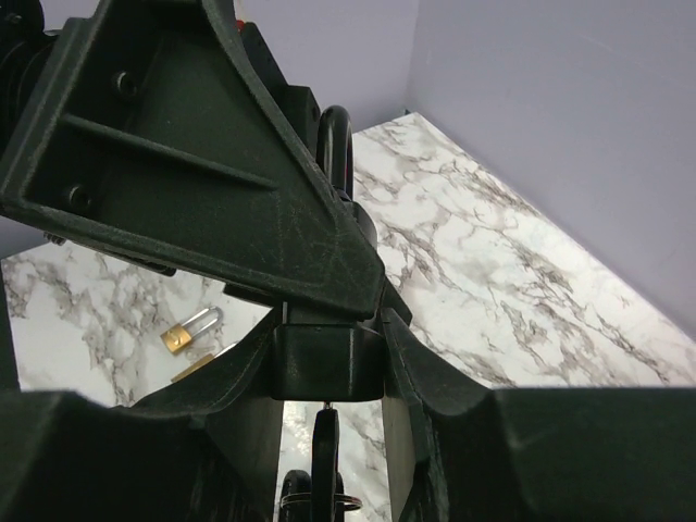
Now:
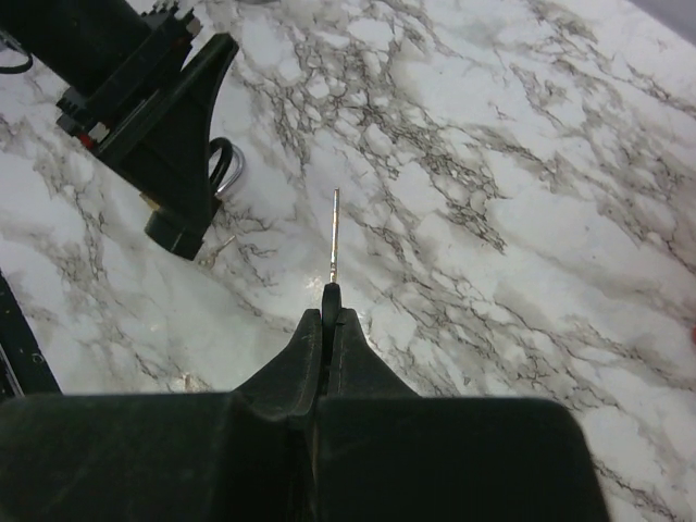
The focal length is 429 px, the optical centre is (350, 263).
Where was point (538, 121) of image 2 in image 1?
[523, 356]
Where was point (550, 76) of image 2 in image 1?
[534, 317]
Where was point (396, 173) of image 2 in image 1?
hidden
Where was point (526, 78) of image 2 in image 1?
[514, 316]
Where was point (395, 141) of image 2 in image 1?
hidden
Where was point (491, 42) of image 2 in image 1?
[485, 280]
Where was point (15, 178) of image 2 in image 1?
[64, 345]
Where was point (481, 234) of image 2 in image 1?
hidden
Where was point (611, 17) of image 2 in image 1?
[583, 272]
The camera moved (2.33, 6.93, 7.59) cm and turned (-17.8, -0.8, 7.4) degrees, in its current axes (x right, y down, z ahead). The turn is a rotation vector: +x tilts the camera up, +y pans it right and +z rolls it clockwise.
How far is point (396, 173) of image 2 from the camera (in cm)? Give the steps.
Match in image 1: hidden, so can't triangulate
Estimated depth ≈ 41.7 cm
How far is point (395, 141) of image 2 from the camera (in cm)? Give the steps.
Match in image 1: hidden, so can't triangulate
Estimated depth ≈ 42.9 cm
